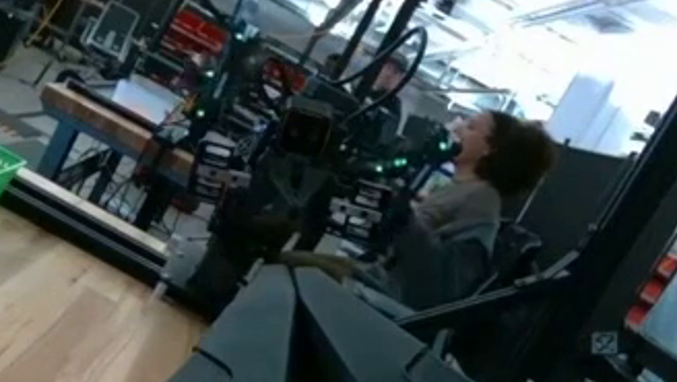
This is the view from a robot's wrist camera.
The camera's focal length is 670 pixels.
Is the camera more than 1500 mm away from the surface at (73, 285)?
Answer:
no
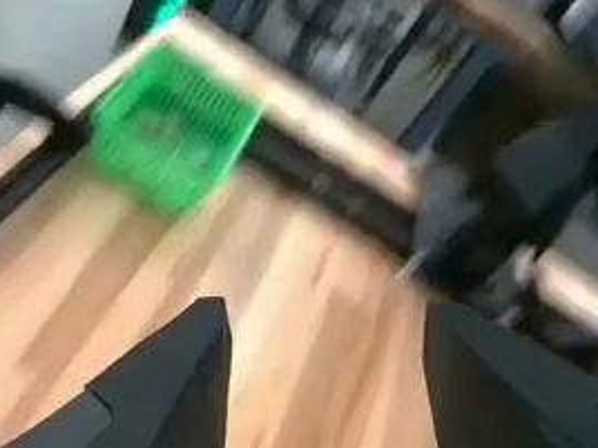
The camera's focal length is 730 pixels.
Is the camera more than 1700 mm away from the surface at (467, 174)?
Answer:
no
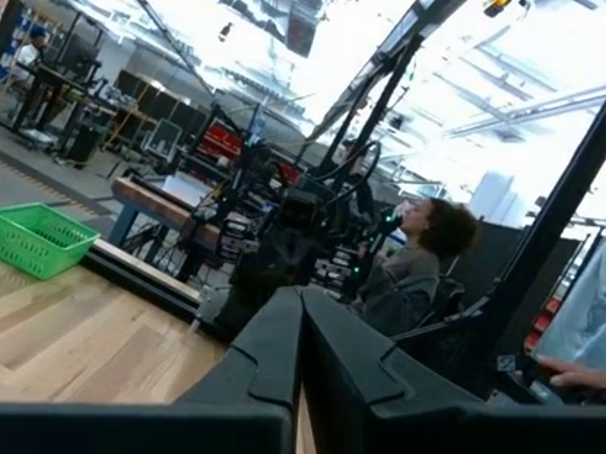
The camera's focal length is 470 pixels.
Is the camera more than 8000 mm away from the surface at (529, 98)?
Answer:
no
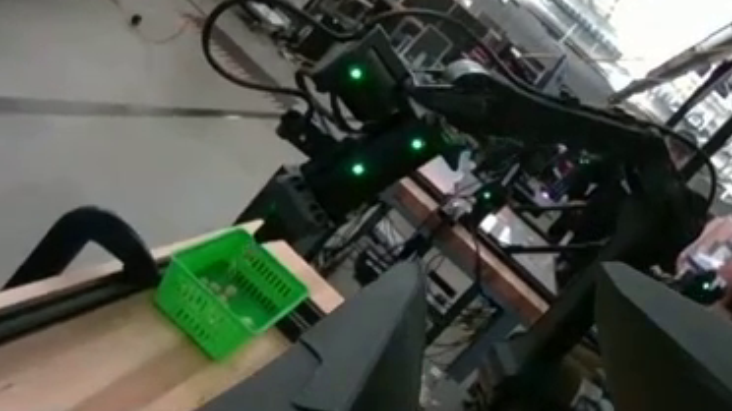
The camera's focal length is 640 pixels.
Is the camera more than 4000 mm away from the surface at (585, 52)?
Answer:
yes
